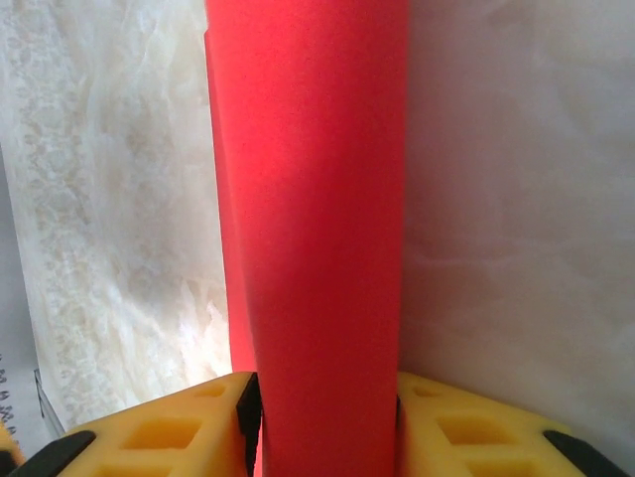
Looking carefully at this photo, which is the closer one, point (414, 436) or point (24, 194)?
point (414, 436)

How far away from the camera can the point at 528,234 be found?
0.223ft

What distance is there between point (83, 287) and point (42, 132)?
5.13 inches

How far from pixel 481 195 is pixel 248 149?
0.143 feet

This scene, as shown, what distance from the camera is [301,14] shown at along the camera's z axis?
5.3cm

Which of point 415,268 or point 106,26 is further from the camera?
point 106,26

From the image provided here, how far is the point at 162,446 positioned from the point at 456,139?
0.261 feet

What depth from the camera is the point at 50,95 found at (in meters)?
0.27

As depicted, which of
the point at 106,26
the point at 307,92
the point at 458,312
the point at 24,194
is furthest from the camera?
the point at 24,194

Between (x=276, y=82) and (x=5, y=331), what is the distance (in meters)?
0.67

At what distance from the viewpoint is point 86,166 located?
23.9cm

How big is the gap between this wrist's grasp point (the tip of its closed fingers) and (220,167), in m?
0.08

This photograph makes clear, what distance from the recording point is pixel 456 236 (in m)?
0.08

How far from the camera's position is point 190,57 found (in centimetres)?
13.5

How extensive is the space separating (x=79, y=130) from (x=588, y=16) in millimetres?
262

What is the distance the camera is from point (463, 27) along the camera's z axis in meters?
0.07

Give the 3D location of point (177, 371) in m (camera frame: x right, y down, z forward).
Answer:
(-0.069, 0.063, 0.190)

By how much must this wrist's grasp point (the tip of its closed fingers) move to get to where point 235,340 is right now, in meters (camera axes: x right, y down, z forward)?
(-0.030, 0.000, 0.047)

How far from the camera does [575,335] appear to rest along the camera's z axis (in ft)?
0.21

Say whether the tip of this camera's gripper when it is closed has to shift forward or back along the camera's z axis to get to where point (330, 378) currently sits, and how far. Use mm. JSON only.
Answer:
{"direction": "back", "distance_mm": 25}

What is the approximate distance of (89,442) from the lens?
6.2 cm

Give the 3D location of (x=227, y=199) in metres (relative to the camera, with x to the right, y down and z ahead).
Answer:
(-0.030, -0.015, 0.132)

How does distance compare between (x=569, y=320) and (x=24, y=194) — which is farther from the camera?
(x=24, y=194)

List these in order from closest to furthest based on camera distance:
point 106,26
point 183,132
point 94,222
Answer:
point 183,132 → point 106,26 → point 94,222

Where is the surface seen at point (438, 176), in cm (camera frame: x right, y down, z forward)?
(2.4, -1.3, 7.8)

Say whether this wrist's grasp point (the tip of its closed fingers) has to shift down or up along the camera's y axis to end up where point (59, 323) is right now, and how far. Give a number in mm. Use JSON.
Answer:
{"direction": "down", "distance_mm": 45}

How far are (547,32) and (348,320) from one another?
0.06 metres
